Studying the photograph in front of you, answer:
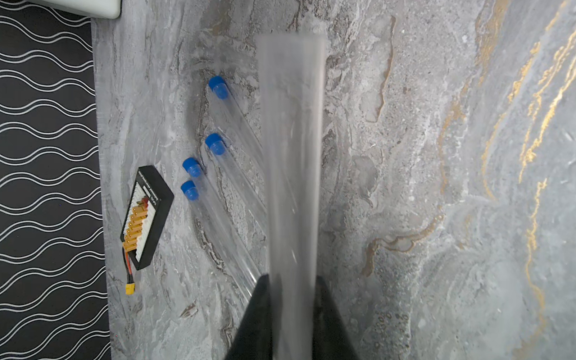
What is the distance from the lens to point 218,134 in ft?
0.897

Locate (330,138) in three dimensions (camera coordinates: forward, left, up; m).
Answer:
(0.193, -0.034, 0.033)

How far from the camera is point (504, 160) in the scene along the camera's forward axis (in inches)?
5.23

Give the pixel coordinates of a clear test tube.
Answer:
[292,159]

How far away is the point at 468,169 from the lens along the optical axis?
143 mm

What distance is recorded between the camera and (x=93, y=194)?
0.527m

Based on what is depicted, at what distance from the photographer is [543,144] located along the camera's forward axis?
0.122m

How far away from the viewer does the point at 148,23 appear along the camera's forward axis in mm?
333

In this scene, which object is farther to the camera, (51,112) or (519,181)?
(51,112)

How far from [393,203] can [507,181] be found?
0.065 meters

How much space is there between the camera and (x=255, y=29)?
8.73 inches

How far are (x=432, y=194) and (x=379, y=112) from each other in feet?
0.207

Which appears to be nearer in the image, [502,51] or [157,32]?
[502,51]

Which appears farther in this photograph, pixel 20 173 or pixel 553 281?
pixel 20 173

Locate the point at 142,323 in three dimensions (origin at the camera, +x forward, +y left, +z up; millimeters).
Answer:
(450, 248, -226)

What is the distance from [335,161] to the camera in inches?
7.63

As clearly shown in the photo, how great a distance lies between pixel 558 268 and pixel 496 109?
85mm

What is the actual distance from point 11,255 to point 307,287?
61.9 centimetres
